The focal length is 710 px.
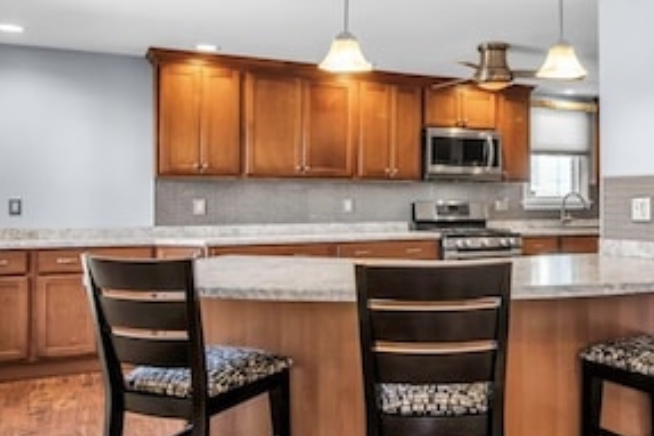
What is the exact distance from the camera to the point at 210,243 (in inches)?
204

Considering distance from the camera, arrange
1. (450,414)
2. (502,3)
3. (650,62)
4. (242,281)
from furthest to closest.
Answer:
(502,3)
(650,62)
(242,281)
(450,414)

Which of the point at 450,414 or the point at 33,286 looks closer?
the point at 450,414

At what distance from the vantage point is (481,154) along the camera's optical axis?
619 centimetres

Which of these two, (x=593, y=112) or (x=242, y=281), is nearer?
(x=242, y=281)

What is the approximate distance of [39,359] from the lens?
507 centimetres

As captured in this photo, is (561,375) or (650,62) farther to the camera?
(650,62)

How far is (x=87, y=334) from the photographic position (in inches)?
201

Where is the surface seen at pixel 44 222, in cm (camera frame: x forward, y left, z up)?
(542, 195, -3)

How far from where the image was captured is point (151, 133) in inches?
222

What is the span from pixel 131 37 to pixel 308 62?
4.38 feet

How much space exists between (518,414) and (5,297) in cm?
369

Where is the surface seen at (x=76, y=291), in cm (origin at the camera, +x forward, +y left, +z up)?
(509, 163, -49)

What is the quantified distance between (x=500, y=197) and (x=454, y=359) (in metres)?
4.88

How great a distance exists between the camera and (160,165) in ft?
17.8

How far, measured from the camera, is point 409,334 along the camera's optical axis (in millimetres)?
1890

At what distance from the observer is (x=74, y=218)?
18.0 ft

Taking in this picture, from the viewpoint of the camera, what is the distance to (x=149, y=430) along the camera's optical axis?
12.6ft

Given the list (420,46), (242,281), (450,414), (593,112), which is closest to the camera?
(450,414)

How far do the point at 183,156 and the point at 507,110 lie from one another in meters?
2.89

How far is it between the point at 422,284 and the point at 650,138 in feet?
6.04

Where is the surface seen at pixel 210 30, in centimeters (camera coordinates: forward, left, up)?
(469, 71, 119)

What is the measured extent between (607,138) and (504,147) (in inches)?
119
